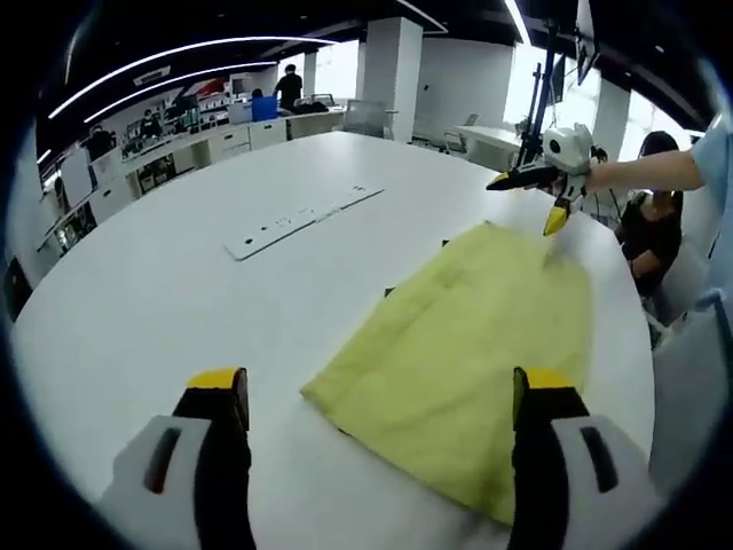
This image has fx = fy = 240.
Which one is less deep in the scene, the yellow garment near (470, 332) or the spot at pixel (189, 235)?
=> the yellow garment near (470, 332)
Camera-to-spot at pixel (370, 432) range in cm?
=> 13.8 cm
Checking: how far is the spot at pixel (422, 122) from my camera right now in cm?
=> 442.1 cm
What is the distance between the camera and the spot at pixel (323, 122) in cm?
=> 239.5 cm
